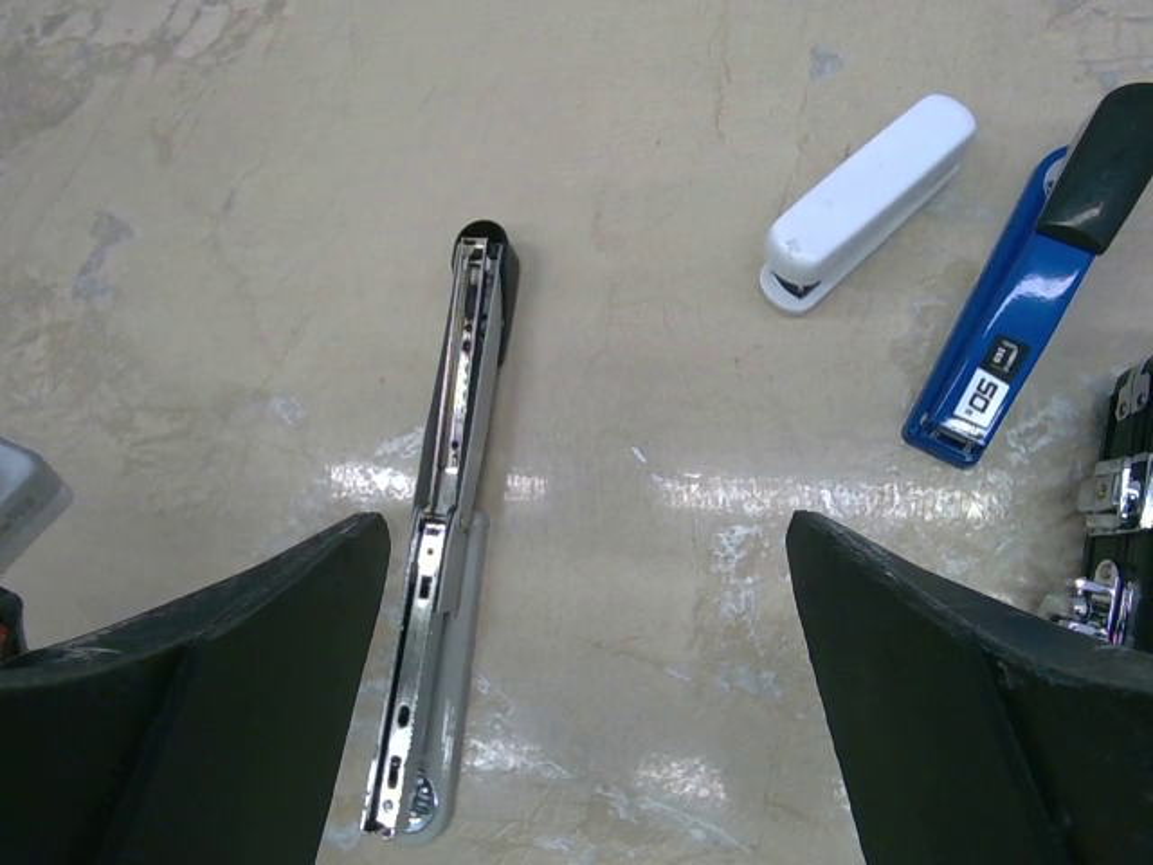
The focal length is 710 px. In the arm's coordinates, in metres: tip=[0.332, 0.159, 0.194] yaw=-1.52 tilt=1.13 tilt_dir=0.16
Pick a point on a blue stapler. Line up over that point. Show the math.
Blue stapler: pixel (1083, 190)
Going straight down, the gripper lands at: (681, 576)
Error right in the image ~ 0.159 m
Error up in the image ~ 0.132 m
Image right, in the arm's axes = (cos(yaw), sin(yaw)) = (cos(-1.52), sin(-1.52)) = (0.051, -0.999)
Image up, in the arm's axes = (-sin(yaw), cos(yaw)) = (0.999, 0.051)
Move = error right * image right + error up * image up = 0.159 * (0.051, -0.999) + 0.132 * (0.999, 0.051) = (0.140, -0.152) m
Goal = tip + move = (0.332, 0.159) + (0.140, -0.152) = (0.472, 0.007) m
Length of the move = sqrt(0.140**2 + (-0.152)**2) = 0.207 m
Already lined up (within 0.02 m)? 0.207 >= 0.02, so no
